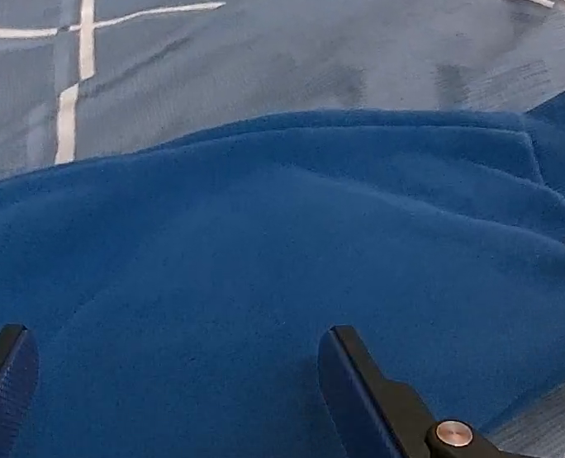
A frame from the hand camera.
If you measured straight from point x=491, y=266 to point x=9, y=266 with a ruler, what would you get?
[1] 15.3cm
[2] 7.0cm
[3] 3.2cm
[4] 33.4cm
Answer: 1
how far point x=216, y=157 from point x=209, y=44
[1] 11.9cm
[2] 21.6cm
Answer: 1
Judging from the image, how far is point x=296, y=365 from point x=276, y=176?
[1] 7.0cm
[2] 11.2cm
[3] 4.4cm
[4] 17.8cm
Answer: 1
